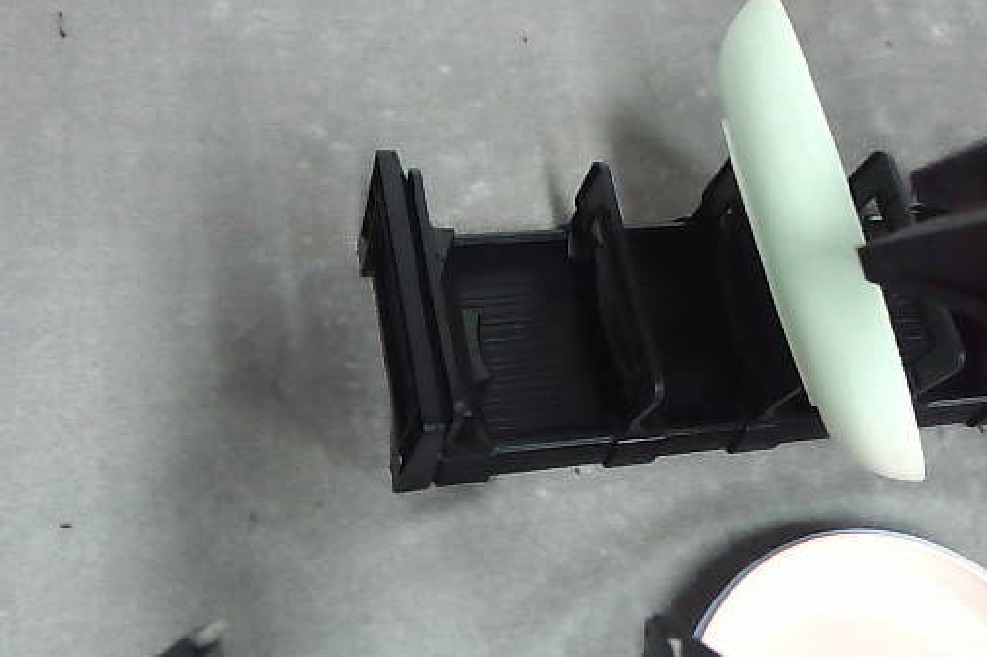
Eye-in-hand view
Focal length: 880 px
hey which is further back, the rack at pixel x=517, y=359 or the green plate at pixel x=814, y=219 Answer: the rack
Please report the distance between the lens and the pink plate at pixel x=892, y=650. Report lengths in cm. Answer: 40.1 cm
